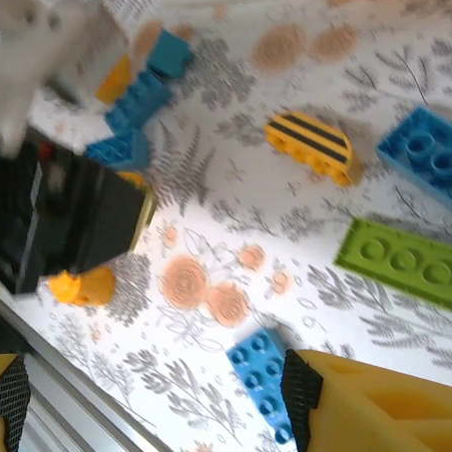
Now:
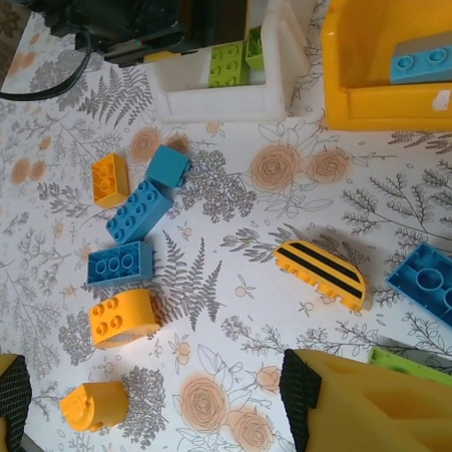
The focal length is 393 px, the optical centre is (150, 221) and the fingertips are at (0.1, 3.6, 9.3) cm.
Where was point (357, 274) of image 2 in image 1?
[345, 140]
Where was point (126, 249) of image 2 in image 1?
[122, 138]
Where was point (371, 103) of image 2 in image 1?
out of view
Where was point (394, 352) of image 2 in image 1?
[375, 222]
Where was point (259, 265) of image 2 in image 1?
[251, 149]
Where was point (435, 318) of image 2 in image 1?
[421, 187]
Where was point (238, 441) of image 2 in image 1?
[214, 315]
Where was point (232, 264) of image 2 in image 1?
[224, 149]
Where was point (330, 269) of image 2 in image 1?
[318, 138]
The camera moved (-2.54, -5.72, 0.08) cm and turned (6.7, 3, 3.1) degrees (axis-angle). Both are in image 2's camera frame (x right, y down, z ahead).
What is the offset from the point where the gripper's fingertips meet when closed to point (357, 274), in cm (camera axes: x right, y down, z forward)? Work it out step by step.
In image 1: (345, 140)
Lens distortion: small
With the camera's turn undone = (345, 140) rotated by (-6.7, -3, -3.1) degrees = (314, 179)
Shift in y = 179 - 274 = -95 px
Pixels from centre = 179 - 221 = -42 px
Depth = (focal length * move down - pixels from centre * move ahead) / shift = (393 * (-5.72) - (-42) * 0.08) / (-95) = (-2247.96 - (-3.36)) / (-95) = -2244.6 / (-95) = 23.6 cm
Right of the camera = (x - centre x) * depth / focal length = (357 - 150) * 23.6 / 393 = 12.4 cm
Down from the camera = (y - centre y) * depth / focal length = (274 - 221) * 23.6 / 393 = 3.2 cm
Offset = (right, down, depth) - fingertips = (12.4, 3.2, 23.6) - (0.1, 3.6, 9.3) = (12.3, -0.4, 14.3) cm
Between the fingers? no
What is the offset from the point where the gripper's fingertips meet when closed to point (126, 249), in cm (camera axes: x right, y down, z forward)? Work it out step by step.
In image 1: (122, 138)
Lens distortion: small
With the camera's turn undone = (122, 138) rotated by (-6.7, -3, -3.1) degrees = (99, 187)
Shift in y = 187 - 249 = -62 px
Pixels from centre = 187 - 221 = -34 px
Depth = (focal length * move down - pixels from centre * move ahead) / shift = (393 * (-5.72) - (-34) * 0.08) / (-62) = (-2247.96 - (-2.72)) / (-62) = -2245.24 / (-62) = 36.2 cm
Right of the camera = (x - centre x) * depth / focal length = (126 - 150) * 36.2 / 393 = -2.2 cm
Down from the camera = (y - centre y) * depth / focal length = (249 - 221) * 36.2 / 393 = 2.6 cm
Offset = (right, down, depth) - fingertips = (-2.2, 2.6, 36.2) - (0.1, 3.6, 9.3) = (-2.3, -1.0, 26.9) cm
Between the fingers? no
